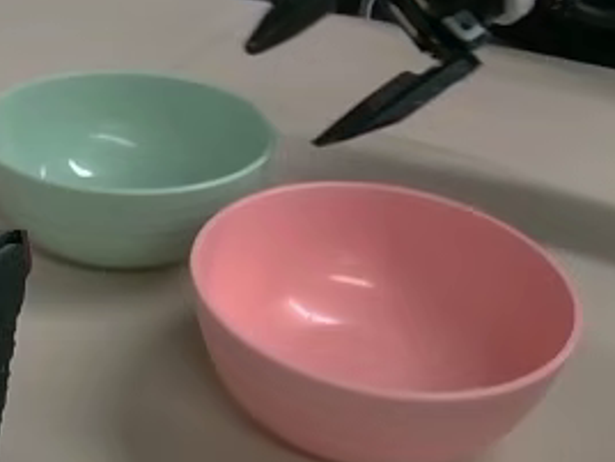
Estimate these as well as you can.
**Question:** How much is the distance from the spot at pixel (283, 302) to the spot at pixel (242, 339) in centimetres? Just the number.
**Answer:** 8.6

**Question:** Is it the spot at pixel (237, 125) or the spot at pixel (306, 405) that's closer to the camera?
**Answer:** spot at pixel (306, 405)

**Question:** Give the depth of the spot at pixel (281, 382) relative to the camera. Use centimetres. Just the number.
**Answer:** 27.2

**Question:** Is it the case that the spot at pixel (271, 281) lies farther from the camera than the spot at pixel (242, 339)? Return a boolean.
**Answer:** true

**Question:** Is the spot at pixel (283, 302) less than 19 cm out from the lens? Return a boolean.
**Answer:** false

